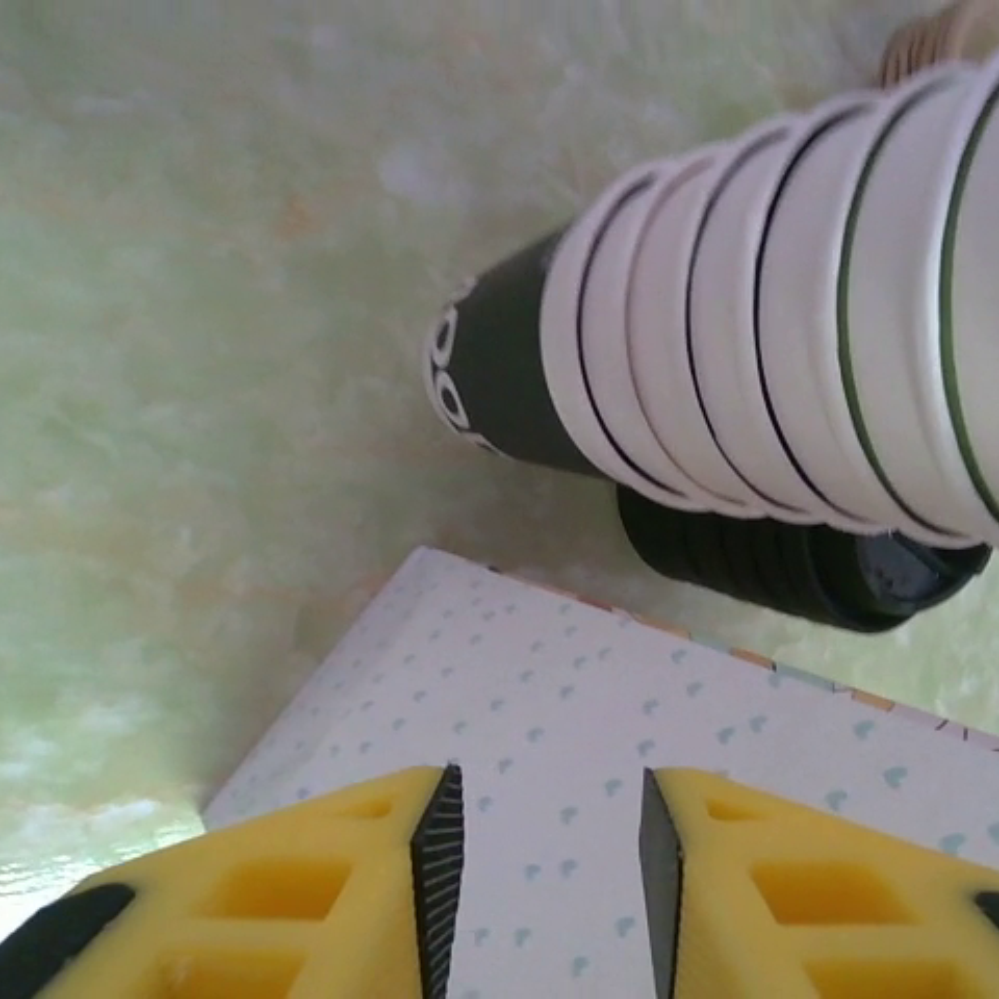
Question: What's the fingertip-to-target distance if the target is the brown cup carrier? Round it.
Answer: 0.36 metres

